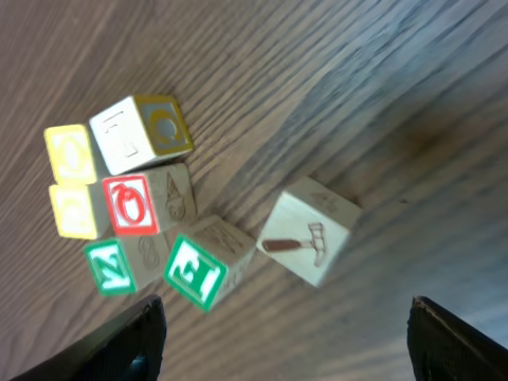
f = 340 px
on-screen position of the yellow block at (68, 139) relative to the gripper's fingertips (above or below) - above
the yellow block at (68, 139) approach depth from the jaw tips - 9 cm
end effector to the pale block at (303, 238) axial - 4 cm
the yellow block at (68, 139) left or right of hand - left
